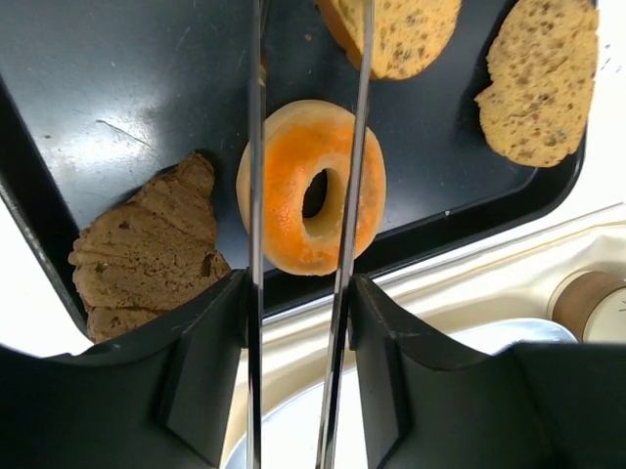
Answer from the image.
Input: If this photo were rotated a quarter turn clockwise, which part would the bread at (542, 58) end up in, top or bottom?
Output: bottom
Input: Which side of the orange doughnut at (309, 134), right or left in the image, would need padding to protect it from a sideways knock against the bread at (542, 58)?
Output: right
